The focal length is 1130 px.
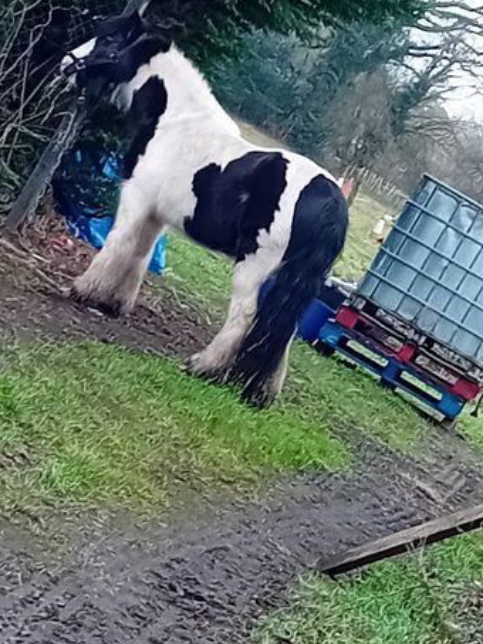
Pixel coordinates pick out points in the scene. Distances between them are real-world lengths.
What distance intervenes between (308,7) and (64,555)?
20.9 ft

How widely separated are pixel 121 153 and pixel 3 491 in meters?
5.26

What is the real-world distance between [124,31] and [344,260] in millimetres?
13158

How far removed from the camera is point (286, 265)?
289 inches

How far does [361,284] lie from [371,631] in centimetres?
725

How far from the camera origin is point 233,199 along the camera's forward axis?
7581 mm

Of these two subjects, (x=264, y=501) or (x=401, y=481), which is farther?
(x=401, y=481)

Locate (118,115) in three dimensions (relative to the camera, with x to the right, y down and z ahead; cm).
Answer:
(-102, -171, 929)

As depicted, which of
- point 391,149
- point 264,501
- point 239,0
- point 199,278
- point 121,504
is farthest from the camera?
point 391,149

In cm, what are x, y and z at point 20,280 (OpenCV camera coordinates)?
(-150, -28, 763)

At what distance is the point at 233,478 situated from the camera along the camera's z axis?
235 inches

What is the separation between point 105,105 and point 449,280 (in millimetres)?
4526

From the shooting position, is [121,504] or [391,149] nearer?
[121,504]

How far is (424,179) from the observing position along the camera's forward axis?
12.1 meters

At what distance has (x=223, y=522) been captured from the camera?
5.41 meters

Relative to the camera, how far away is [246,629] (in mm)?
4569

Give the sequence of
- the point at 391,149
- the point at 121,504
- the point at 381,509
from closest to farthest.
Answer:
the point at 121,504, the point at 381,509, the point at 391,149

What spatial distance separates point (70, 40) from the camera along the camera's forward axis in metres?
9.07

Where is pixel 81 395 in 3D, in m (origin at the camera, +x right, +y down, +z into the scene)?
(-0.83, 0.38, 5.83)

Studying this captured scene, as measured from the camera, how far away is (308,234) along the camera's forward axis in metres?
7.26

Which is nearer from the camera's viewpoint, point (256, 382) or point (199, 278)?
point (256, 382)

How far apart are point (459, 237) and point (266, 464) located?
6102mm

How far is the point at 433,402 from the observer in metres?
11.5
